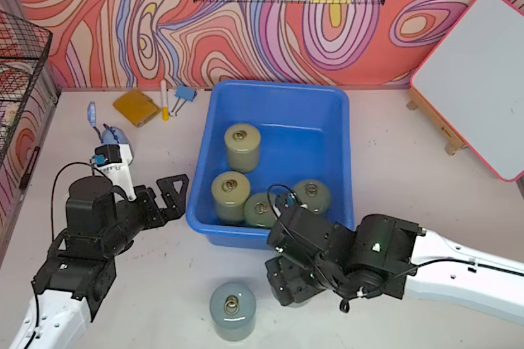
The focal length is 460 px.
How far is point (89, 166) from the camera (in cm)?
68.1
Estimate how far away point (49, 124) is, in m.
1.189
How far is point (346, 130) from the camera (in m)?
0.985
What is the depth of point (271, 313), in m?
0.860
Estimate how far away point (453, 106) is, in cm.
108.8
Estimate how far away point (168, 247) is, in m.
0.948
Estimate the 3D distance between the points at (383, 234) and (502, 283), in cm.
12.0
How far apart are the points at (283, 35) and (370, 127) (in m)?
0.315
